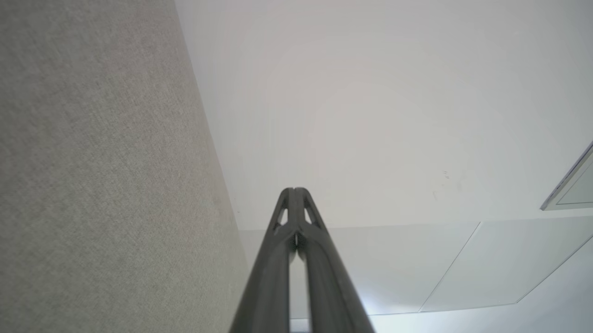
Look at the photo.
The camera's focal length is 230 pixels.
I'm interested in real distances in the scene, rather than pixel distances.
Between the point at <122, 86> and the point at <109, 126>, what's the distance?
4 centimetres.
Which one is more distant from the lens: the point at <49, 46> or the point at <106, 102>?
The point at <106, 102>.
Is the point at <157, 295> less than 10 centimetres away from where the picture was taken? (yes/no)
No.
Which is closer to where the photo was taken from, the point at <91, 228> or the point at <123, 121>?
The point at <91, 228>.
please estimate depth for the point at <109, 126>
16 centimetres.
